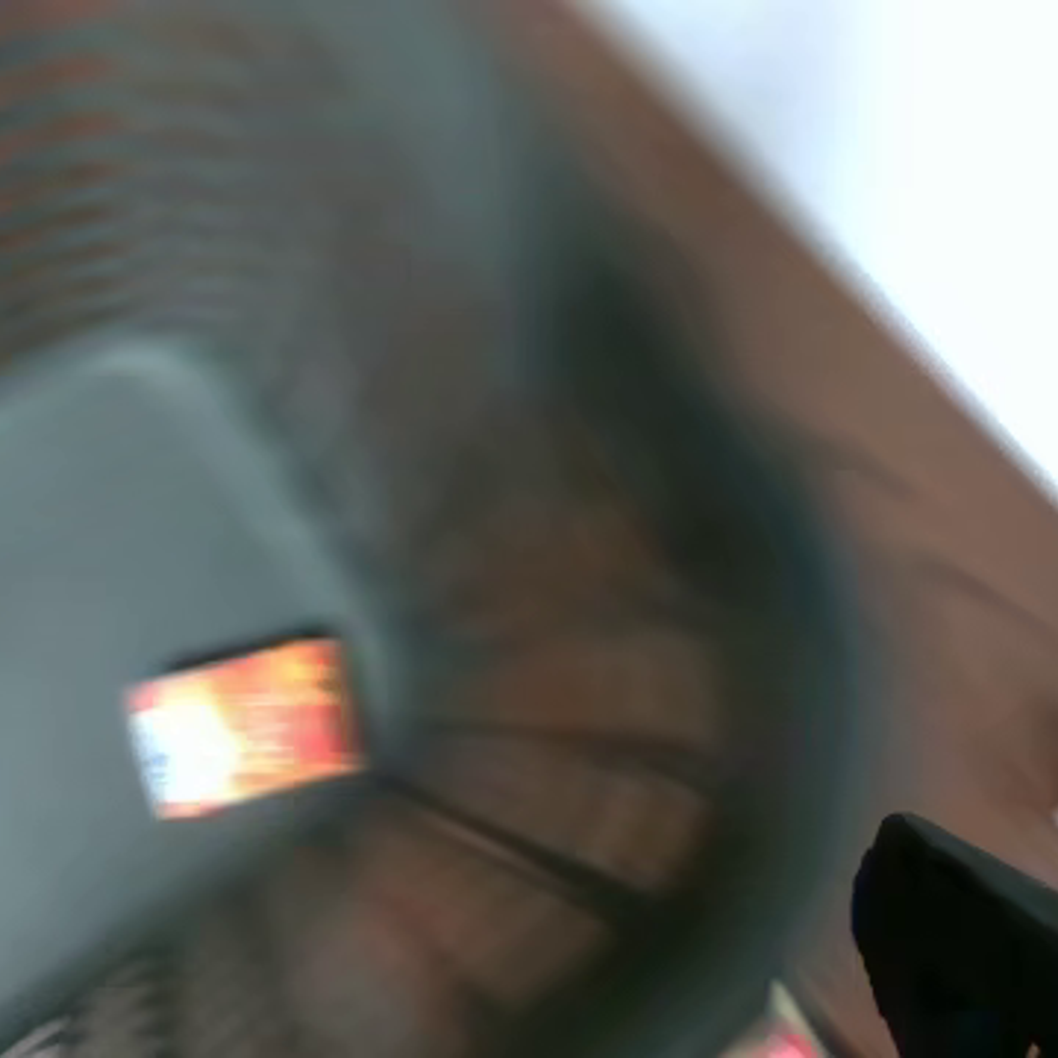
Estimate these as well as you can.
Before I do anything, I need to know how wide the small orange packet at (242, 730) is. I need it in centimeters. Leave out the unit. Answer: 5.8
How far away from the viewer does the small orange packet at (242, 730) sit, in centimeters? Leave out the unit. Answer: 38.4
